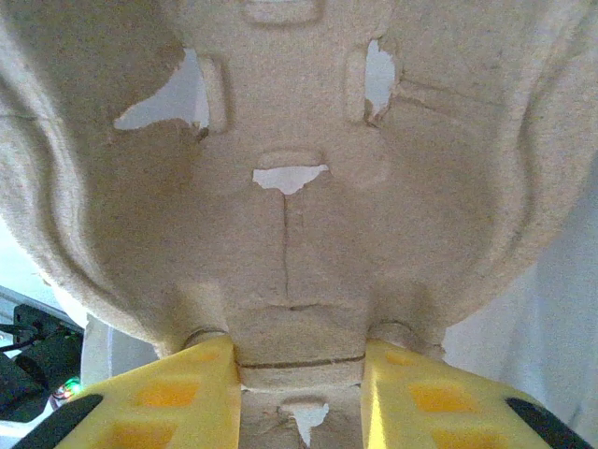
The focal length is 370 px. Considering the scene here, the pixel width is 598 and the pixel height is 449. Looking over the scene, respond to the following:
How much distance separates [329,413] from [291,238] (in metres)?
0.052

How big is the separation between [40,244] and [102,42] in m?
0.041

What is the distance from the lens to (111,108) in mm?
75

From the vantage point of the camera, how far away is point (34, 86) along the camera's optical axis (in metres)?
0.061

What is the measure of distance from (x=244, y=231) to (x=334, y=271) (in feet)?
0.082

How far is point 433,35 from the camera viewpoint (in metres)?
0.075

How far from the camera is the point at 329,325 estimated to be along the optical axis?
0.084 meters

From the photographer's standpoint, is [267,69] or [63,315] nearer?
[267,69]

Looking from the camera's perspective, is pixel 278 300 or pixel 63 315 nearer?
pixel 278 300

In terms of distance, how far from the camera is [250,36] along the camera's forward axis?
83 mm

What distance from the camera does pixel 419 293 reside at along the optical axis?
0.088 meters

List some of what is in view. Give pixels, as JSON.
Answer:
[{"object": "pulp cup carrier", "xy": [290, 187]}]

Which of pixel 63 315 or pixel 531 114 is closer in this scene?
pixel 531 114

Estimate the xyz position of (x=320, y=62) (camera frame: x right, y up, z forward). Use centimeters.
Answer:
(0.5, 3.8, 8.6)

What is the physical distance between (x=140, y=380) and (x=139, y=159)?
0.047m

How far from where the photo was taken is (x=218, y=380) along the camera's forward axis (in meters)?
0.069

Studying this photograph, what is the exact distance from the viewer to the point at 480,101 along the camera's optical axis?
7.3 centimetres

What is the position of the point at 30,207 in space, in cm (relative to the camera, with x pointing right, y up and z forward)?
(-5.0, 0.3, 6.8)
